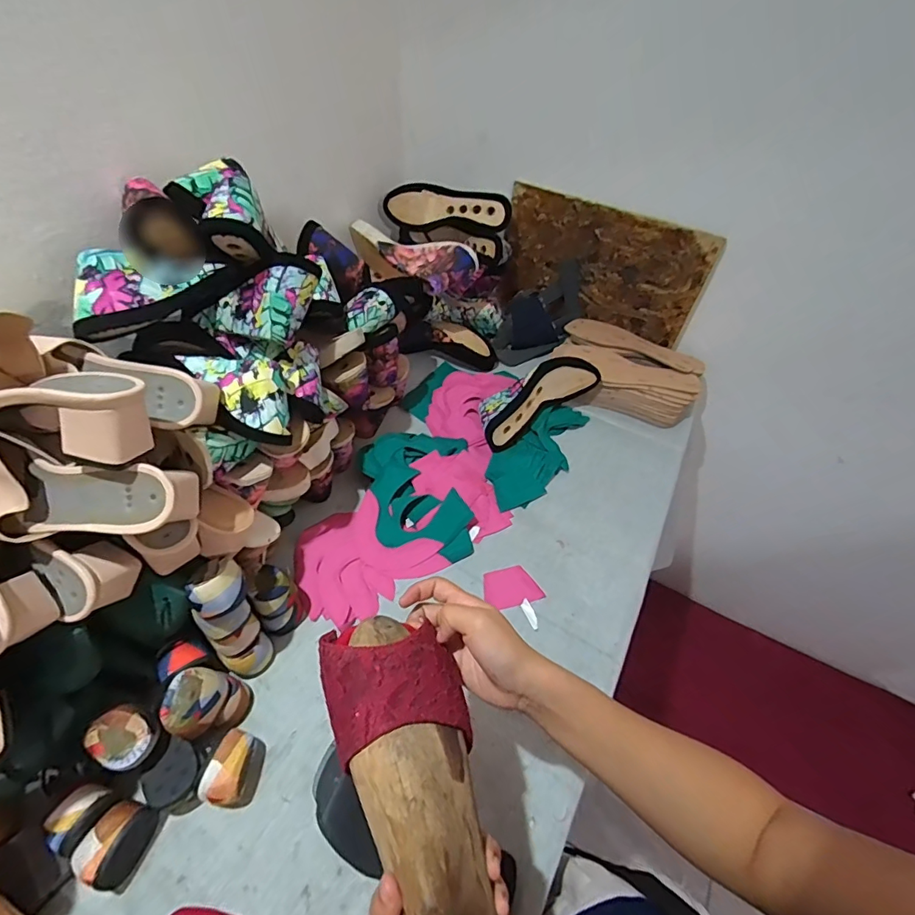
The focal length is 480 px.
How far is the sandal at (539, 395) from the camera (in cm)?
79.8
